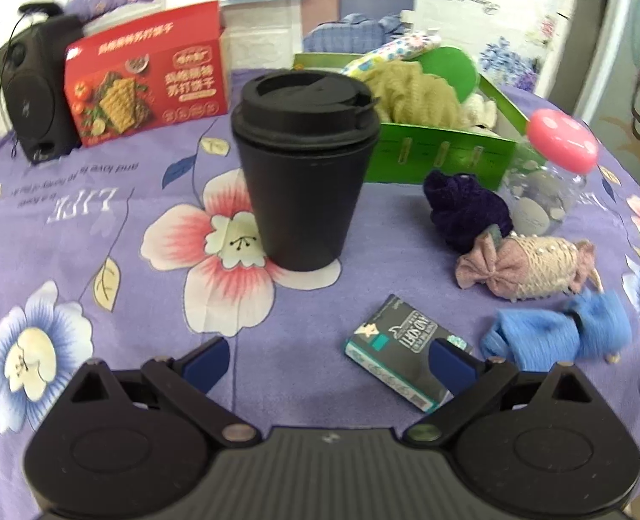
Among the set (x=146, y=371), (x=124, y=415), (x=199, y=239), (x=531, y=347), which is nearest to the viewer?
(x=124, y=415)

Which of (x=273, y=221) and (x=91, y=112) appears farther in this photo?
(x=91, y=112)

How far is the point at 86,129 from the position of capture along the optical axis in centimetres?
33.1

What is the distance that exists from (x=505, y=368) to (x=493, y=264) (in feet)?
0.449

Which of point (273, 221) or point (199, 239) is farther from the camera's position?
point (199, 239)

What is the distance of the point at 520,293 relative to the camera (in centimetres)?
19.8

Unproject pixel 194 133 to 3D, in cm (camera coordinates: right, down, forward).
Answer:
(-15.7, -15.5, 34.8)

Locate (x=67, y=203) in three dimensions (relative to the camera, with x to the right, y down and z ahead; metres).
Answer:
(-0.287, -0.064, 0.269)

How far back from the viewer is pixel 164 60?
0.985ft

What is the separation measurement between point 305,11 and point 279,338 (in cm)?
46.8

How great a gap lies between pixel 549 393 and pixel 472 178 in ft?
0.610

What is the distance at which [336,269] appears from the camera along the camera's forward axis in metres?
0.231

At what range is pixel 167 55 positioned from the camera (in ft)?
0.976

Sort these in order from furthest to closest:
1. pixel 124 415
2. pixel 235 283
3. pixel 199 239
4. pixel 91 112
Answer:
pixel 91 112
pixel 199 239
pixel 235 283
pixel 124 415

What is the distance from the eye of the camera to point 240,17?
1.219 feet

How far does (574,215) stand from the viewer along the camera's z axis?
11.31 inches

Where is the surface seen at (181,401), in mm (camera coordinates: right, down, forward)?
(-35, 35, 69)

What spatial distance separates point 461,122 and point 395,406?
26.0 centimetres

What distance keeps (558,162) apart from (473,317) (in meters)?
0.134

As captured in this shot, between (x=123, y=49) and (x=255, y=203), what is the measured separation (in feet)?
1.063

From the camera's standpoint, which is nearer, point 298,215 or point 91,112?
point 298,215

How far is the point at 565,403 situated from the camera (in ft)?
0.179

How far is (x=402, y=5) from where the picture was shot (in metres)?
0.355
